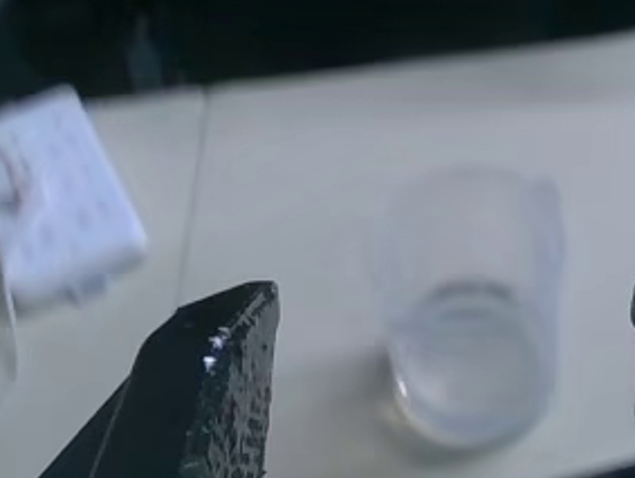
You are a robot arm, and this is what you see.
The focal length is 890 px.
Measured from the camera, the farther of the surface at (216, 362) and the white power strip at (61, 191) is the white power strip at (61, 191).
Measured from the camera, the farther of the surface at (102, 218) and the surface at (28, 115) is the surface at (28, 115).
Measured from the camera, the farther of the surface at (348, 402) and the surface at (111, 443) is the surface at (348, 402).
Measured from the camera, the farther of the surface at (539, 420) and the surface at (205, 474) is the surface at (539, 420).
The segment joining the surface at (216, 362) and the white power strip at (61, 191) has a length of 0.540 m.
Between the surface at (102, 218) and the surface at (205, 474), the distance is 0.517 m.
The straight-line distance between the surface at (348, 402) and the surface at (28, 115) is 0.348 m.
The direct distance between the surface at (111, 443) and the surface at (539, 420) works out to 0.391 m.
